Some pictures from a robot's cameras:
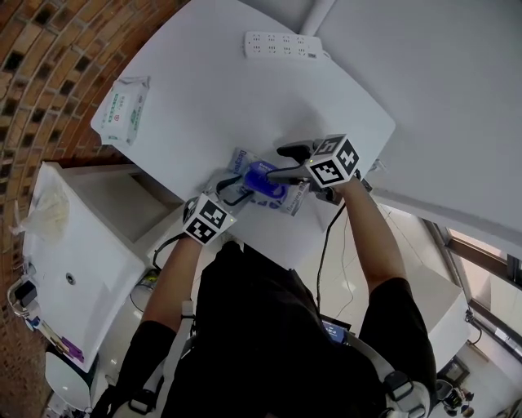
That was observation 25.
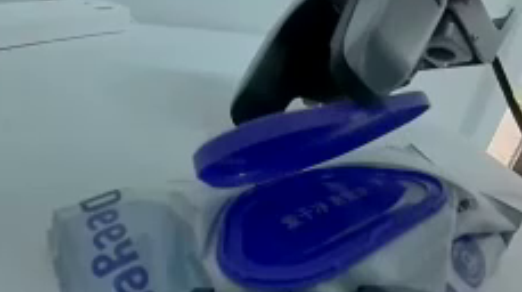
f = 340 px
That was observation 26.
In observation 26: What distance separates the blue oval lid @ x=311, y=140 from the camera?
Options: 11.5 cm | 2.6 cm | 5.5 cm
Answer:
11.5 cm
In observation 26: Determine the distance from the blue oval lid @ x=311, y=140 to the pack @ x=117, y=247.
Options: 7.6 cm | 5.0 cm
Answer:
7.6 cm
